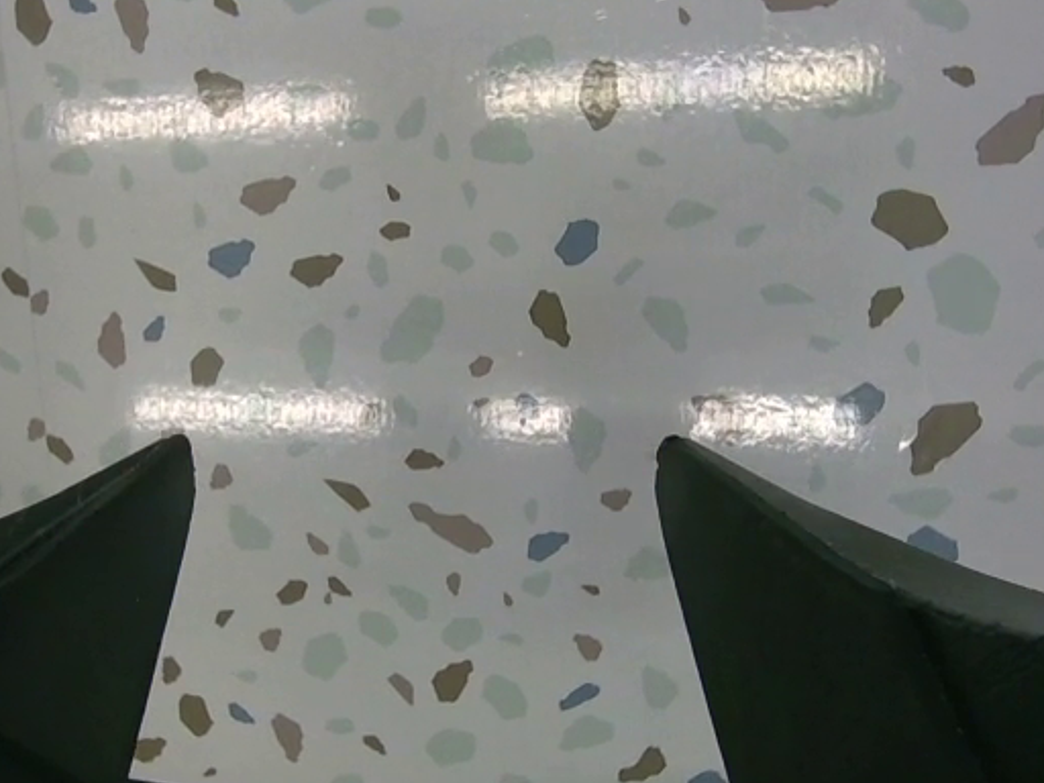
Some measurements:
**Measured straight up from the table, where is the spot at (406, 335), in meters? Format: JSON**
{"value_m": 0.000}

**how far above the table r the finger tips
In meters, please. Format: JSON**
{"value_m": 0.124}

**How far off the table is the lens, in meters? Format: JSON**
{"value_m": 0.263}

